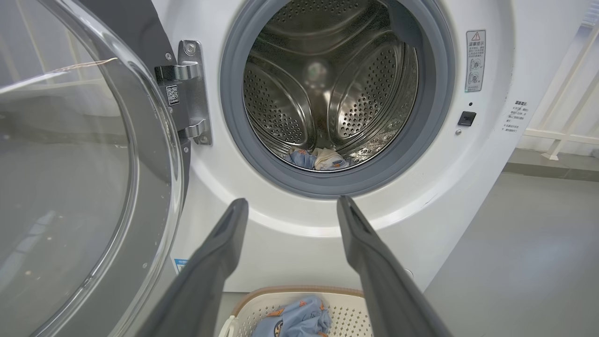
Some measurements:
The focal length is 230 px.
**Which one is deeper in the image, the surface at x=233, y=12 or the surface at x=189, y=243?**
the surface at x=189, y=243

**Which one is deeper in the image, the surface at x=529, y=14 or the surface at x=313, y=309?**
the surface at x=313, y=309

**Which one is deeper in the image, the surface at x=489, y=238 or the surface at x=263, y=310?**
the surface at x=489, y=238

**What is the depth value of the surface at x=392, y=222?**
~0.393 m

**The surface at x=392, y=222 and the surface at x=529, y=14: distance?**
~0.331 m

